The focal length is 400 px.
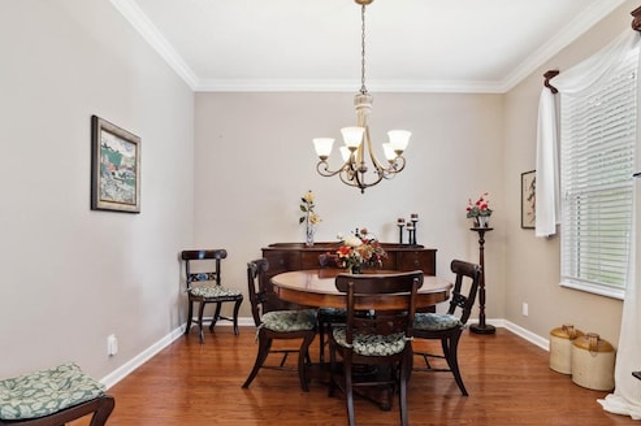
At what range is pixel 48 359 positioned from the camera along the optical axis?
7.32 feet

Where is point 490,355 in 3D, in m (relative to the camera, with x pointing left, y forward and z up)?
(-1.55, 3.63, -1.30)

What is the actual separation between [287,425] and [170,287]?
223cm

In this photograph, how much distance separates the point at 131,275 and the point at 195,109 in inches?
91.0

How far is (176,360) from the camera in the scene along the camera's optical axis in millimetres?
3423

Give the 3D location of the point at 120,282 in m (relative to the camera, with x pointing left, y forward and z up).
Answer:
(1.51, 3.02, -0.53)

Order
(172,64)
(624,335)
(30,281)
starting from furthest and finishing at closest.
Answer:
(172,64), (624,335), (30,281)

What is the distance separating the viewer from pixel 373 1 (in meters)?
3.04

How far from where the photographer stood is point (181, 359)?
11.3 feet

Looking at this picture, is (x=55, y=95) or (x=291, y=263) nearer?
(x=55, y=95)

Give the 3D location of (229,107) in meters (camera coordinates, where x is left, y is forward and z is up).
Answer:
(1.06, 4.76, 1.23)

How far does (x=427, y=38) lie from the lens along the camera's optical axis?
3.61 m

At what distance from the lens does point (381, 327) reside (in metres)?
2.30

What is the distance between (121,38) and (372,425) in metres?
3.21

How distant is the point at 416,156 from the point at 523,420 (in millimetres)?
3022

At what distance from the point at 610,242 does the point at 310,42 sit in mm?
2962

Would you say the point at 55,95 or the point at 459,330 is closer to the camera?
the point at 55,95

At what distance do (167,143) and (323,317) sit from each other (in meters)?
2.31

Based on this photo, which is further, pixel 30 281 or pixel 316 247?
pixel 316 247

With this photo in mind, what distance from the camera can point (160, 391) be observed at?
9.12ft

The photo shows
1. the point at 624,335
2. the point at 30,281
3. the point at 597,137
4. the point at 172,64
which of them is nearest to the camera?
the point at 30,281

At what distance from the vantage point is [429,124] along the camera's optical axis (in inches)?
187

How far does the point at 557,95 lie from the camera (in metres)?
3.72
